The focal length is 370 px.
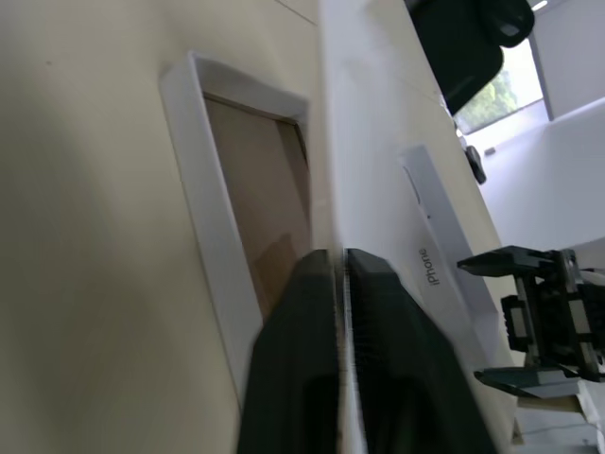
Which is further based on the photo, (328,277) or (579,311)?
(579,311)

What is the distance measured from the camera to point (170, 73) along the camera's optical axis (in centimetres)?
15.6

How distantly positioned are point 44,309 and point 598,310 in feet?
0.886

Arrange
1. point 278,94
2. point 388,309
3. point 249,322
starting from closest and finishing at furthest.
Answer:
point 388,309, point 249,322, point 278,94

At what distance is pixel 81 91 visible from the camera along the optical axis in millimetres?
134

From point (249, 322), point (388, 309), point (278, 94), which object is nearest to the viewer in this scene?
point (388, 309)

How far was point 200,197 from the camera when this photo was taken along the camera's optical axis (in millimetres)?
146

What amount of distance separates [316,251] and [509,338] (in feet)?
0.731

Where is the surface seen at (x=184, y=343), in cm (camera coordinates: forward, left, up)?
(13.1, 4.2, -4.1)

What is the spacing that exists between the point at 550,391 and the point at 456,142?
503 mm

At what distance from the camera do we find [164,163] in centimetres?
15.2

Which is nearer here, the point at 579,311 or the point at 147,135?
the point at 147,135

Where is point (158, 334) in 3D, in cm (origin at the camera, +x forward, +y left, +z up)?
(12.5, 4.9, -3.6)

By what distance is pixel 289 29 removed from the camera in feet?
0.924

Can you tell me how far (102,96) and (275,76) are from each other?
0.427 feet

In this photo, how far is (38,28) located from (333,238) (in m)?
0.125

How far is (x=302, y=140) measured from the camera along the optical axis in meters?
0.236

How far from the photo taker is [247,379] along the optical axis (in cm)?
6.1

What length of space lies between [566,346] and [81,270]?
0.260m

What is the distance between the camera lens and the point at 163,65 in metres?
0.169

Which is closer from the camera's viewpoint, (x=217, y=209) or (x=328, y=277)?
(x=328, y=277)

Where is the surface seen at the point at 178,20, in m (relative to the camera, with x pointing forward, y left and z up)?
(0.186, 0.063, 0.104)

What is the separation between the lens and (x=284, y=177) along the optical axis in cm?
20.9
